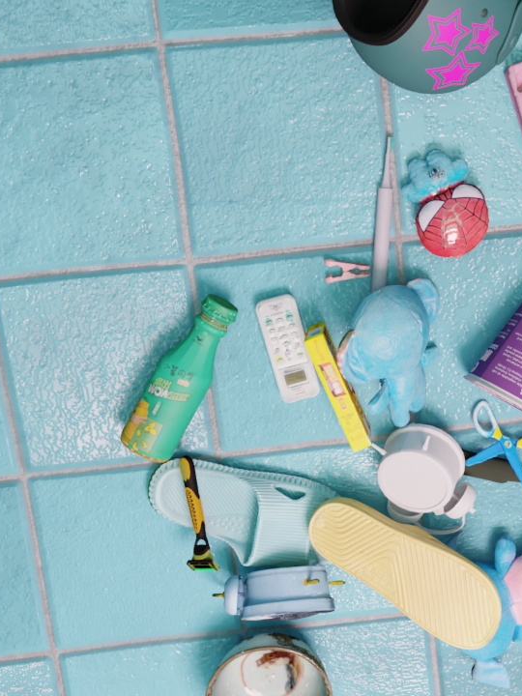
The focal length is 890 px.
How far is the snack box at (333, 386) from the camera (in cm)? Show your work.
Edge pixels: (310, 326), (365, 448)
True span across the line of sight ≈ 16.4 cm
Span in pixels = √((365 - 310)² + (448 - 326)²) = 134 px
Depth = focal length · true span / span in pixels = 890 · 16.4 / 134 = 108.9 cm
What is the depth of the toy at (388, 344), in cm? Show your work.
Edge pixels: (425, 278), (394, 427)
True span across the line of sight ≈ 18.5 cm
Span in pixels = √((425 - 394)² + (427 - 278)²) = 152 px
Depth = focal length · true span / span in pixels = 890 · 18.5 / 152 = 108.3 cm
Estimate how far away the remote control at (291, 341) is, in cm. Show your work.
Edge pixels: (273, 296), (302, 399)
True span across the line of sight ≈ 13.3 cm
Span in pixels = √((302 - 273)² + (399 - 296)²) = 107 px
Depth = focal length · true span / span in pixels = 890 · 13.3 / 107 = 110.6 cm
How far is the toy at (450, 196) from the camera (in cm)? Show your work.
Edge pixels: (429, 150), (464, 254)
True span across the line of sight ≈ 13.1 cm
Span in pixels = √((464 - 429)² + (254 - 150)²) = 110 px
Depth = focal length · true span / span in pixels = 890 · 13.1 / 110 = 106.0 cm
